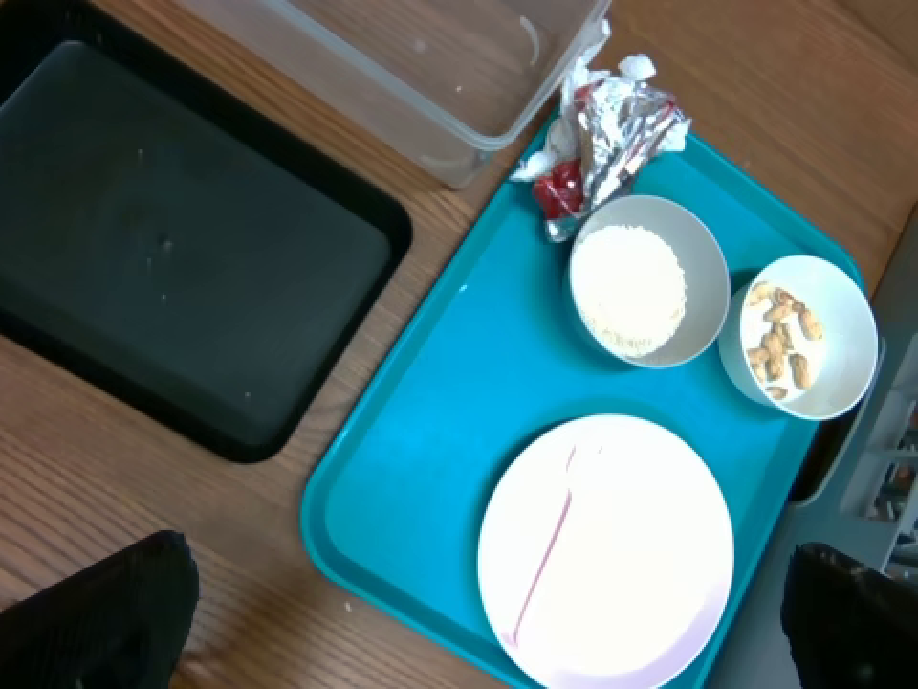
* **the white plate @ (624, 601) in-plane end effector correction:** right by 9.2 cm; down by 27.5 cm
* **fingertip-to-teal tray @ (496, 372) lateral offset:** right by 0.3 cm
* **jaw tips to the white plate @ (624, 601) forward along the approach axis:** 23.6 cm
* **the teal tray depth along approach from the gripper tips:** 31.1 cm
